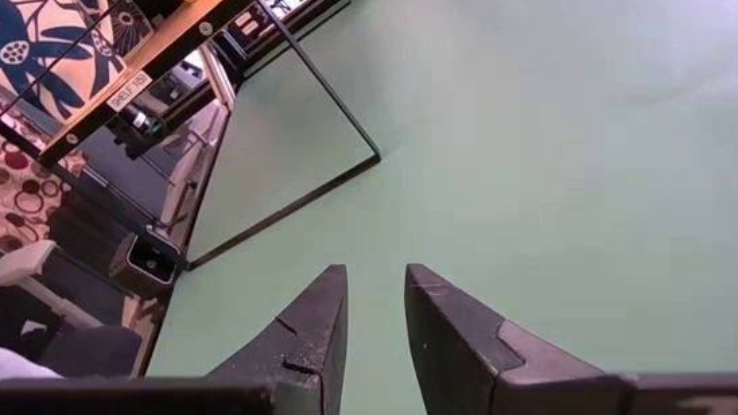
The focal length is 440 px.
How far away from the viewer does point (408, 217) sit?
0.859ft

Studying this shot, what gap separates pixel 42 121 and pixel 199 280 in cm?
16.5

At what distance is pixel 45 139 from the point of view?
28.9 centimetres

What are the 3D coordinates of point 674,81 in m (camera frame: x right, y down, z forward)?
(0.145, -0.060, 0.217)

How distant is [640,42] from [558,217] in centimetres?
12.1

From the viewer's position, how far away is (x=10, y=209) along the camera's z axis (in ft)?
7.348

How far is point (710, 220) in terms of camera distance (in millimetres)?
166

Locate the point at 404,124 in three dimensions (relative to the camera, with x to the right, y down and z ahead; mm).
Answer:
(26, -62, 332)

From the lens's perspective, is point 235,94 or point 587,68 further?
point 235,94

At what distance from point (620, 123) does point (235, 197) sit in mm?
334

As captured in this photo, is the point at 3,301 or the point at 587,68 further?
the point at 3,301

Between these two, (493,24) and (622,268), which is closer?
(622,268)

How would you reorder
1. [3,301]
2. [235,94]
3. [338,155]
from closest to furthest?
[338,155] < [235,94] < [3,301]

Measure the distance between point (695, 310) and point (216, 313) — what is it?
0.280 meters

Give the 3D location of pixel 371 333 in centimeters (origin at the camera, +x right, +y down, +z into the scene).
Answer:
(0.1, 6.4, 22.1)

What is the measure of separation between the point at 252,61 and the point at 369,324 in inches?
23.81

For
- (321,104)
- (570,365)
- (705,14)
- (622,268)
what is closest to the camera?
(570,365)

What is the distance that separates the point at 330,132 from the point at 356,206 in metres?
0.123

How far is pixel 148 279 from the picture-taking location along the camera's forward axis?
357 millimetres

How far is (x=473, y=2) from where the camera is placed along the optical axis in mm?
403

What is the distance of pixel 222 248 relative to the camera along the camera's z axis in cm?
37.2

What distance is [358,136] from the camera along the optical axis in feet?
1.188

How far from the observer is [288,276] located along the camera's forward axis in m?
0.293
